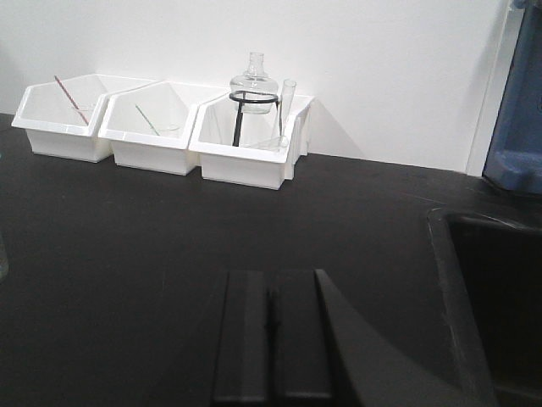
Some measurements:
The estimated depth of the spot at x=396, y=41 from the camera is 28.0 in.
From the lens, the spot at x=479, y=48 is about 26.9 in away.
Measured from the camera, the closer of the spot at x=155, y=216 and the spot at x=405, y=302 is the spot at x=405, y=302.
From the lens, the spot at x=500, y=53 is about 26.5 in away.
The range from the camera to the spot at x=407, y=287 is 16.9 in.
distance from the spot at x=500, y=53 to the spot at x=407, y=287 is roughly 18.1 in
